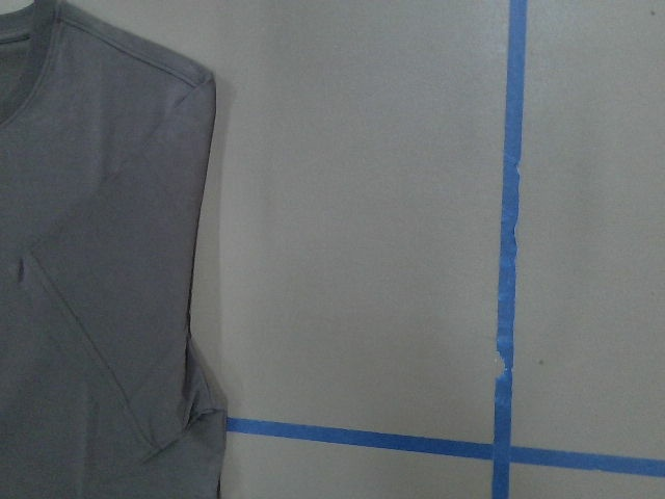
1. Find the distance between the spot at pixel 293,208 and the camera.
Approximately 321 millimeters.
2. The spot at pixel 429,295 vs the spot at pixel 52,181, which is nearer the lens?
The spot at pixel 429,295, I think.
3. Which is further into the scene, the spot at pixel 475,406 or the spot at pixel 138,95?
the spot at pixel 138,95
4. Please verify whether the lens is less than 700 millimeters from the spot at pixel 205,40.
Yes
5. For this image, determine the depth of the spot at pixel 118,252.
Roughly 341 millimeters.
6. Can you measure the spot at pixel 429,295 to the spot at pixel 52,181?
285 millimeters
